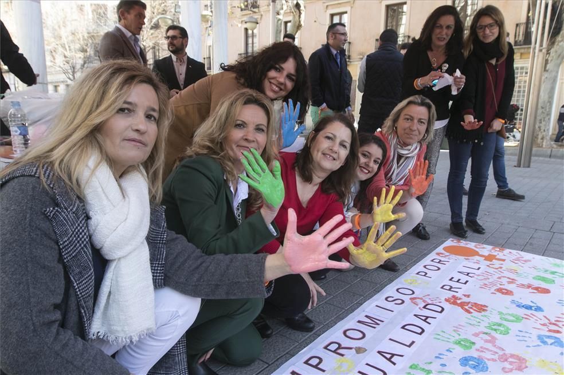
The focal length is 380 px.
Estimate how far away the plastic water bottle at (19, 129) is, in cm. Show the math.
Endpoints: (13, 100), (22, 153)
Actual size ≈ 32.5 cm
Size in pixels = √((22 − 13)² + (153 − 100)²) = 54 px
Distance = focal length × actual size / size in pixels = 380 × 32.5 / 54 = 228.7 cm
